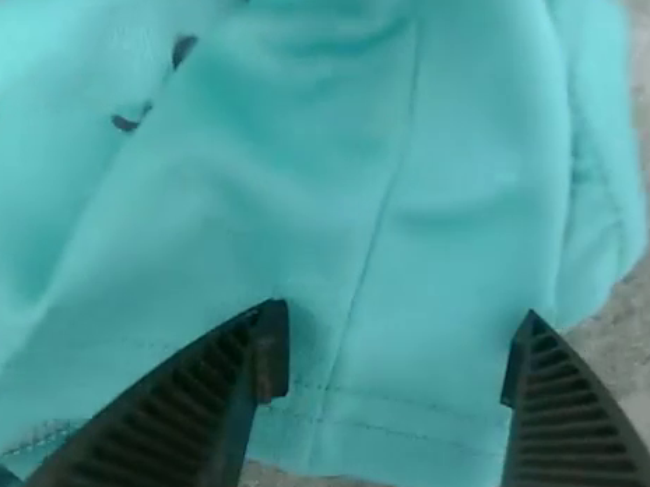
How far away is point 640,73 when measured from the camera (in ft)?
0.493

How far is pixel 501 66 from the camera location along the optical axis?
12.9 centimetres

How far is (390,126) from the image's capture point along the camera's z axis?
0.448 ft

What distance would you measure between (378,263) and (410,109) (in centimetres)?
3.4

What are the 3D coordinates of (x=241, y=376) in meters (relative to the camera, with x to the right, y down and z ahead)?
(-0.014, 0.023, 0.110)

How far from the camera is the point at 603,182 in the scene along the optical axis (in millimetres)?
138

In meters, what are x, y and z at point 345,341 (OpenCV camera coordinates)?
(0.005, 0.022, 0.140)

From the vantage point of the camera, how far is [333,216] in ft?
0.449

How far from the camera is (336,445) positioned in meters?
0.144

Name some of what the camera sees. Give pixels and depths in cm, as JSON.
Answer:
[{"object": "teal shirt", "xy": [330, 134], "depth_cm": 13.7}]

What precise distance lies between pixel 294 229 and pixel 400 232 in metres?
0.023

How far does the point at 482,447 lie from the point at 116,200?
3.83 inches

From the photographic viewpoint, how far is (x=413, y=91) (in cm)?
13.5

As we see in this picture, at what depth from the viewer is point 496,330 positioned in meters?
0.137

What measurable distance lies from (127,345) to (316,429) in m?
0.046
